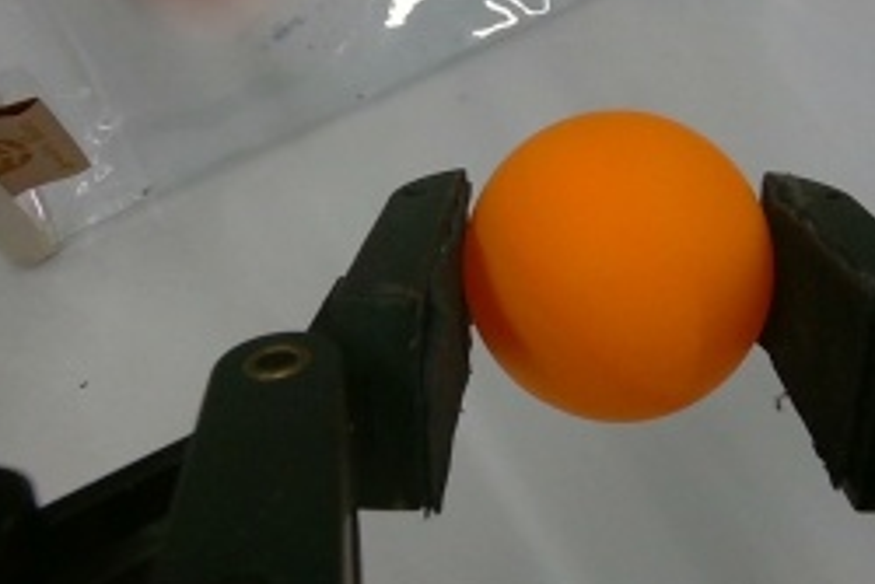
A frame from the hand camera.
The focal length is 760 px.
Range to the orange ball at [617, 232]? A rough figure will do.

3 inches

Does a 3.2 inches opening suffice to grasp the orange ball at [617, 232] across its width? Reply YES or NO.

YES

